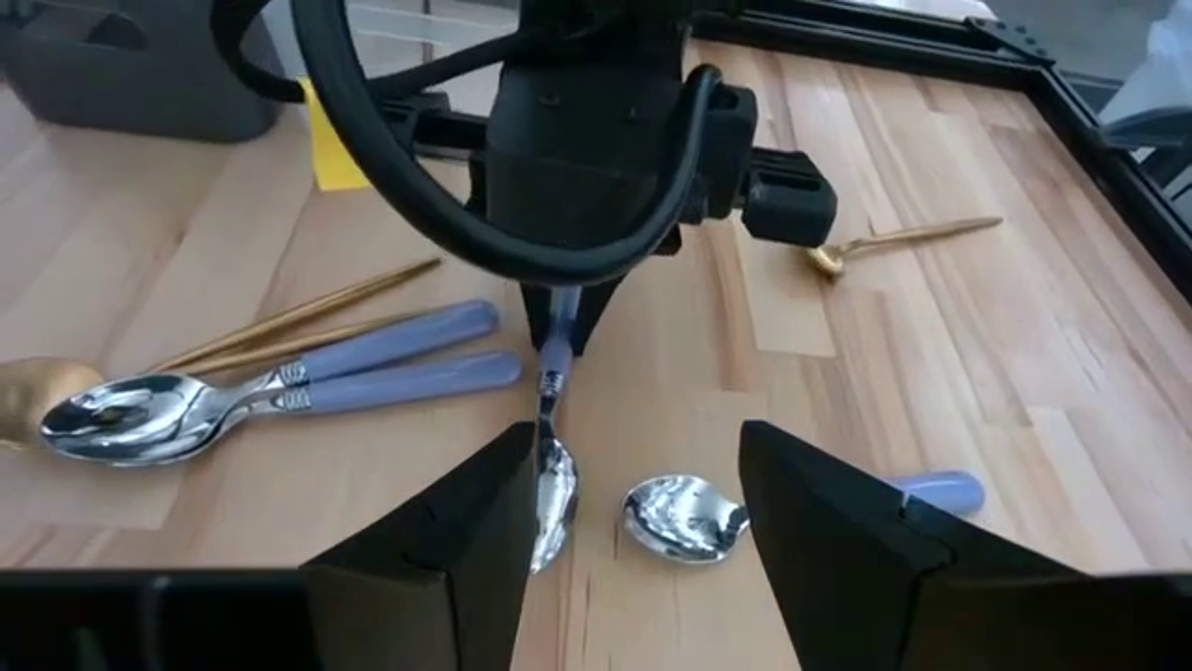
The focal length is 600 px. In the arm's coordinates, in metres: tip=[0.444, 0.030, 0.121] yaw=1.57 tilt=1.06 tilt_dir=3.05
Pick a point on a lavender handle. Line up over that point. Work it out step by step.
Lavender handle: pixel (460, 323)
Where the gripper would land: (565, 627)
Gap right in the picture ≈ -0.052 m
Gap up in the picture ≈ 0.122 m
Picture right, in the arm's axes = (cos(yaw), sin(yaw)) = (cos(1.57), sin(1.57)) = (0.001, 1.000)
Picture up, in the arm's axes = (-sin(yaw), cos(yaw)) = (-1.000, 0.001)
Move = gap right × picture right + gap up × picture up = -0.052 × (0.001, 1.000) + 0.122 × (-1.000, 0.001) = (-0.122, -0.052) m
New position = tip + move = (0.444, 0.030) + (-0.122, -0.052) = (0.322, -0.022) m
Distance to move = √((-0.122)² + (-0.052)²) = 0.133 m
Lined up already (within 0.02 m)? 0.133 ≥ 0.02, so no
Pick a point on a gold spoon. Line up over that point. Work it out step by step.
Gold spoon: pixel (829, 261)
Where the gripper would land: (565, 627)
Gap right in the picture ≈ 0.137 m
Gap up in the picture ≈ 0.185 m
Picture right, in the arm's axes = (cos(yaw), sin(yaw)) = (cos(1.57), sin(1.57)) = (0.001, 1.000)
Picture up, in the arm's axes = (-sin(yaw), cos(yaw)) = (-1.000, 0.001)
Move = gap right × picture right + gap up × picture up = 0.137 × (0.001, 1.000) + 0.185 × (-1.000, 0.001) = (-0.185, 0.137) m
New position = tip + move = (0.444, 0.030) + (-0.185, 0.137) = (0.259, 0.167) m
Distance to move = √((-0.185)² + 0.137²) = 0.230 m
Lined up already (within 0.02 m)? 0.230 ≥ 0.02, so no
